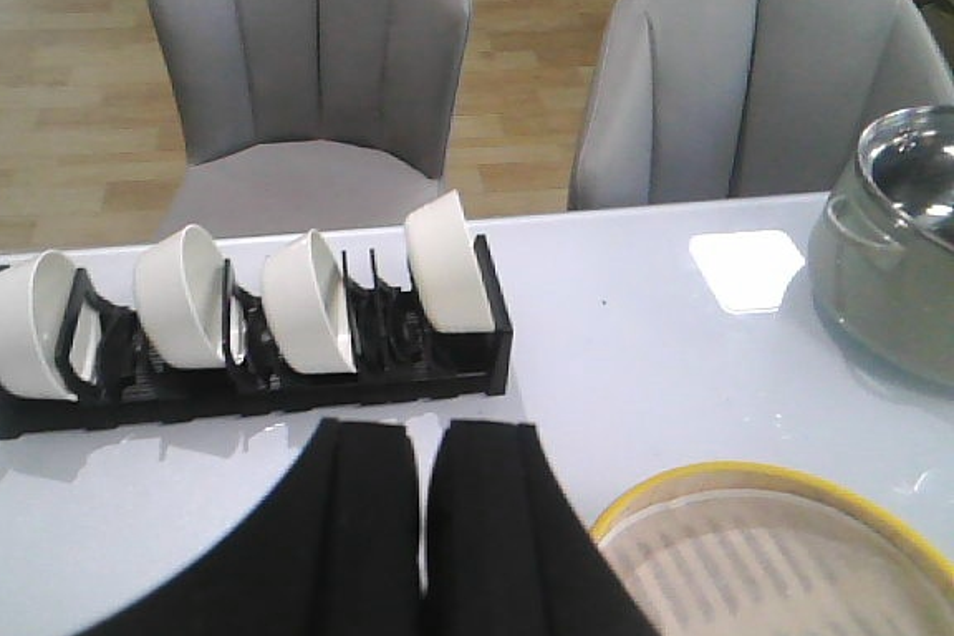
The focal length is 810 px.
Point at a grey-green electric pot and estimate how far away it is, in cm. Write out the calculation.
Position in the image: (881, 239)
Edges: (881, 118), (881, 355)
Span in pixels = 355 − 118 = 237 px
Physical span ≈ 20.6 cm
Depth = focal length × physical span ÷ span in pixels = 810 × 20.6 ÷ 237 = 70.4 cm
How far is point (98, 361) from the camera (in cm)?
65.6
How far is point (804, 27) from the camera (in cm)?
98.7
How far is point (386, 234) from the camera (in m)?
0.821
